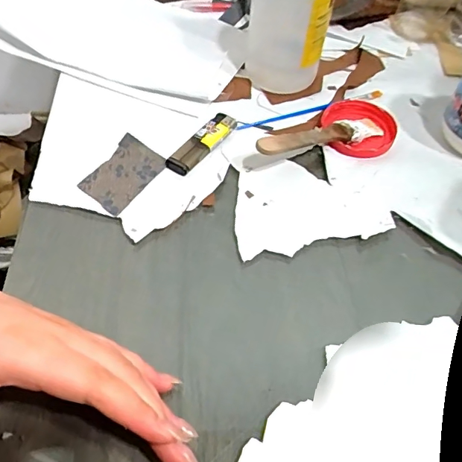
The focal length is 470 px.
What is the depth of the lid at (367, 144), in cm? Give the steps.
Opposite edges: (319, 126), (397, 126)
Real span ≈ 7.4 cm
Apparent span = 397 − 319 = 78 px
Depth = focal length × real span / apparent span = 470 × 7.4 / 78 = 44.6 cm
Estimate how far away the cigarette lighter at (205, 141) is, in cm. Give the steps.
Opposite edges: (172, 171), (230, 117)
Real span ≈ 7.2 cm
Apparent span = √((230 − 172)² + (171 − 117)²) = 79 px
Depth = focal length × real span / apparent span = 470 × 7.2 / 79 = 42.8 cm
